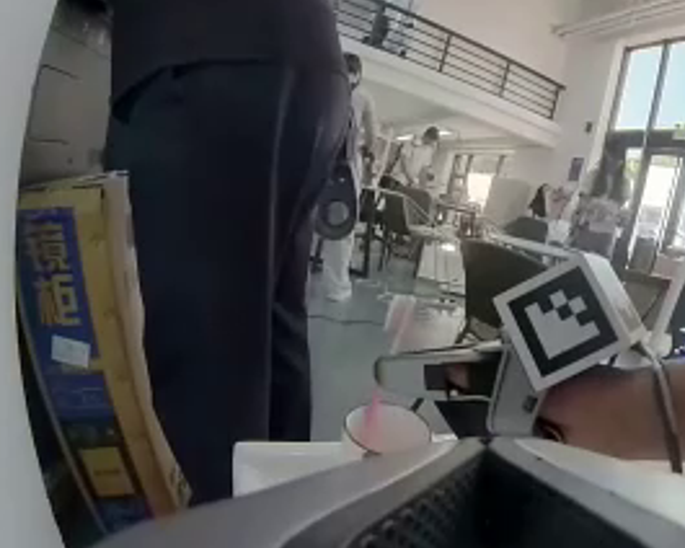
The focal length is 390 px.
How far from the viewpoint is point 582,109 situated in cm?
533.0

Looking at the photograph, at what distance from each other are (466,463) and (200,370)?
496 millimetres

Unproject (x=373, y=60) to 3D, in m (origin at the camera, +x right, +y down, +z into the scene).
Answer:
(0.291, -3.042, 5.260)

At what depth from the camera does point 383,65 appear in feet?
17.386

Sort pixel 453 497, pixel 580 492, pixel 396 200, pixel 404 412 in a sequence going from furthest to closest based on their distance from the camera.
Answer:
pixel 396 200 > pixel 404 412 > pixel 453 497 > pixel 580 492

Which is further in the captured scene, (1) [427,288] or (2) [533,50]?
(2) [533,50]

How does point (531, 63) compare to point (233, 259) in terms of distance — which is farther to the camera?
point (531, 63)

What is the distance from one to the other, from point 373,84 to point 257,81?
5.648 metres

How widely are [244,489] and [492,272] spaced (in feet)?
3.169

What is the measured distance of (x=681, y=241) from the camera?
3.863 meters

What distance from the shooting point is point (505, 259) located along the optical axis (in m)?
1.069

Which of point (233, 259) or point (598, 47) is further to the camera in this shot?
point (598, 47)

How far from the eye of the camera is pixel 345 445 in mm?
326

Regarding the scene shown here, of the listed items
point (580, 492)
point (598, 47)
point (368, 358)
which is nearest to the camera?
point (580, 492)

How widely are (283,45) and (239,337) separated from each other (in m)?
0.365

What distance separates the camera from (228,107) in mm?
449

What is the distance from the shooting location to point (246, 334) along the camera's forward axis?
0.539m

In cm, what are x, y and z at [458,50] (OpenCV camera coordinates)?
(160.1, -351.3, 538.0)

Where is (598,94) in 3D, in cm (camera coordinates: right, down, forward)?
(395.1, -301.4, 500.1)

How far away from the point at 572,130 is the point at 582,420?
697.4cm

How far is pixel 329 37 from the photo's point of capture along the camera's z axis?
49.5cm

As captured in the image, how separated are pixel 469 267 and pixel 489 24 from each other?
5.929 meters

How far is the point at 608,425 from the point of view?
18.8cm
